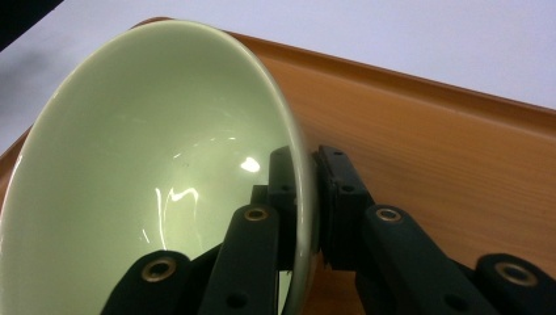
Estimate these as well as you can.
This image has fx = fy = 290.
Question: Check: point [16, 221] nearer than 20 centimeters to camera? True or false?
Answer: True.

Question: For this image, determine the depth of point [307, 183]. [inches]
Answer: 3.1

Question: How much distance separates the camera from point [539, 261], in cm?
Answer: 12.7

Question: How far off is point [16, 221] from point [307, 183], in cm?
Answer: 13.8

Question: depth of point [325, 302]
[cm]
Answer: 13.9

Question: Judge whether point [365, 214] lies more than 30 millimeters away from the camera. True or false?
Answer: True.

